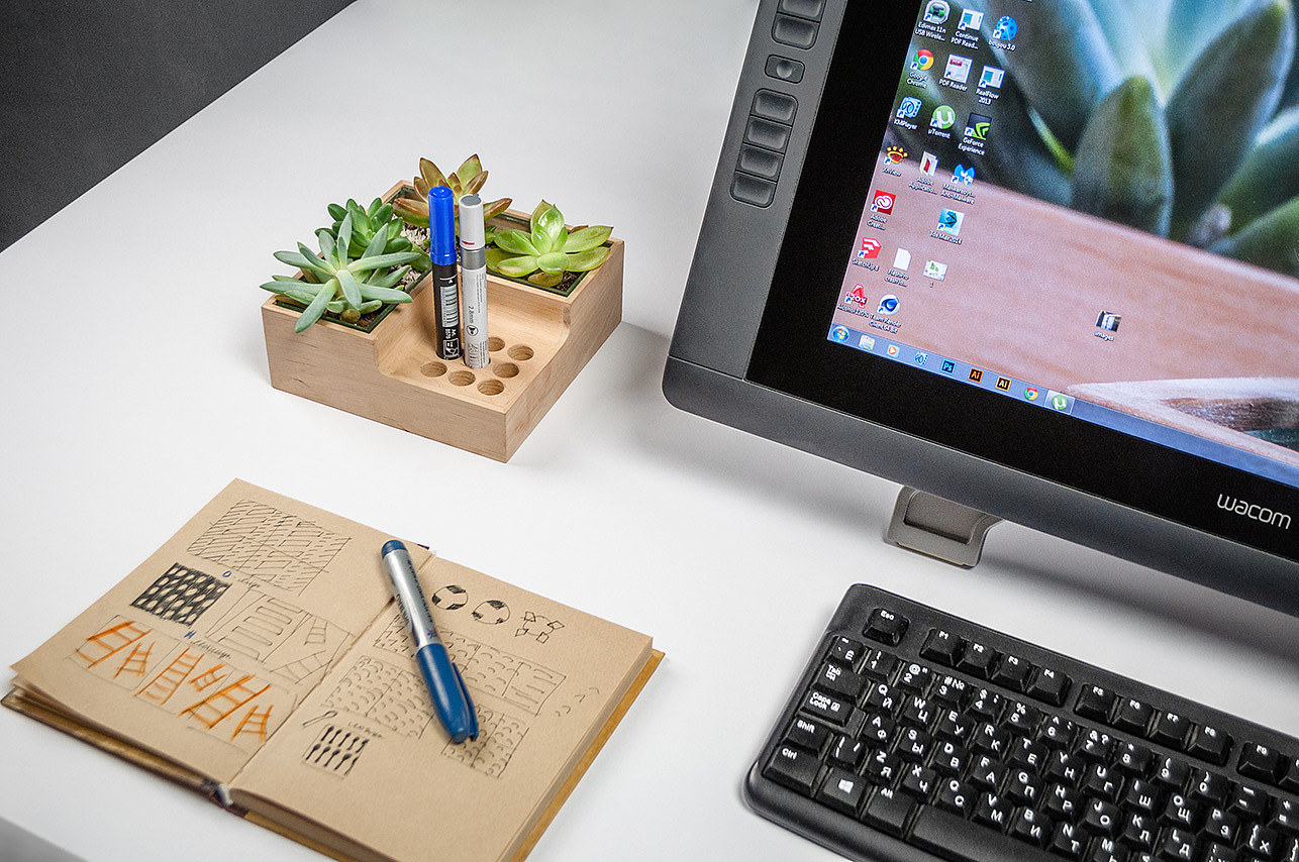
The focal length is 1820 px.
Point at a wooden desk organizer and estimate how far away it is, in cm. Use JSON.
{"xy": [451, 387], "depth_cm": 110.4}
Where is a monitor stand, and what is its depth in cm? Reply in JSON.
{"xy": [938, 527], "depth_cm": 106.3}
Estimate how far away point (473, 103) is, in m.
1.422
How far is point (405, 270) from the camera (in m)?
1.127
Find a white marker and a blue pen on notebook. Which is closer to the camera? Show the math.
White marker: pixel (473, 281), depth ≈ 109.3 cm
Blue pen on notebook: pixel (431, 648), depth ≈ 95.1 cm
Compare the depths: 95.1 < 109.3
Answer: blue pen on notebook
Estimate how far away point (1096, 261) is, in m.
0.956
